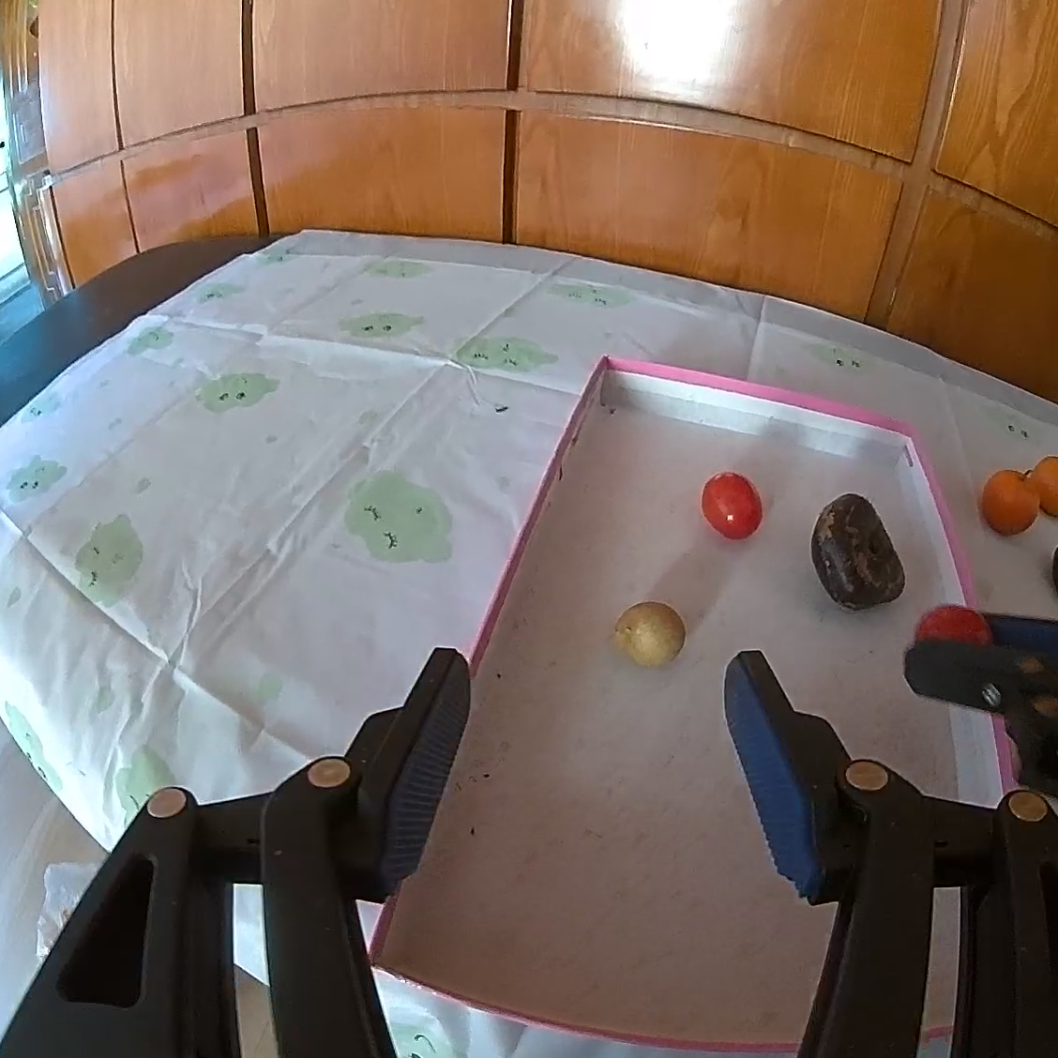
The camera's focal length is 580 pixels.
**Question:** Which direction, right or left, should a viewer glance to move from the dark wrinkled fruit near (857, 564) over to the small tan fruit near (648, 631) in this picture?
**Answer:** Left

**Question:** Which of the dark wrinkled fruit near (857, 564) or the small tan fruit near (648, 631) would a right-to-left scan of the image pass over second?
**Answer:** The small tan fruit

